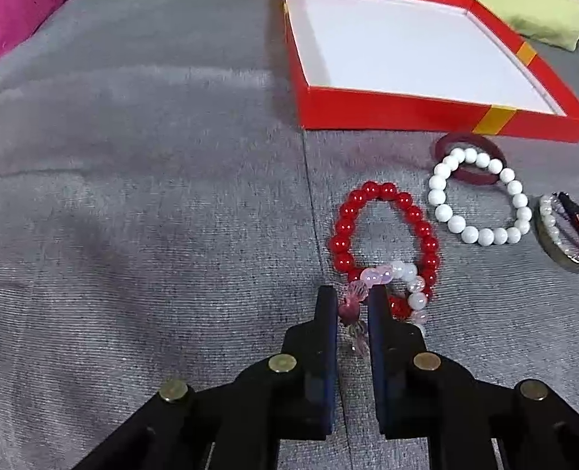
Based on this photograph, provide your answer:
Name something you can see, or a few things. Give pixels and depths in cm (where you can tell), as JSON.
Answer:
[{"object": "empty box", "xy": [438, 111], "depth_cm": 21.1}, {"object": "red bracelet", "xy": [384, 233]}, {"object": "pink bracelet", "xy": [390, 274]}]

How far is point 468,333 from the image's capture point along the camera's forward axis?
150mm

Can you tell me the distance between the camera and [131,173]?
186 millimetres

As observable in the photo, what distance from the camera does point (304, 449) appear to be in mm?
127

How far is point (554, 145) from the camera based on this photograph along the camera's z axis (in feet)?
0.766

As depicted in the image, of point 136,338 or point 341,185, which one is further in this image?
point 341,185

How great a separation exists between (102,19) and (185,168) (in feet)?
0.905

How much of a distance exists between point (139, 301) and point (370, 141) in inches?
6.47

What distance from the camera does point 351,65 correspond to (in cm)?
25.3

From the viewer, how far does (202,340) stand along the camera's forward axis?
145mm

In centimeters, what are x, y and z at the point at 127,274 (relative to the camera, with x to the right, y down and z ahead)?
(-7.9, 2.0, 15.5)

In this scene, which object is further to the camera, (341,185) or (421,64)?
(421,64)

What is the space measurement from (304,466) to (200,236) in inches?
4.56

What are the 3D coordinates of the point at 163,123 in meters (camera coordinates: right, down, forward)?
(-0.085, -0.070, 0.210)

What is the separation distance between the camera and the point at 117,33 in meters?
0.279

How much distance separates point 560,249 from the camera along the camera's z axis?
17.0cm

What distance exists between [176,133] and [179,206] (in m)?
0.058

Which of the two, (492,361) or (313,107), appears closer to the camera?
(492,361)
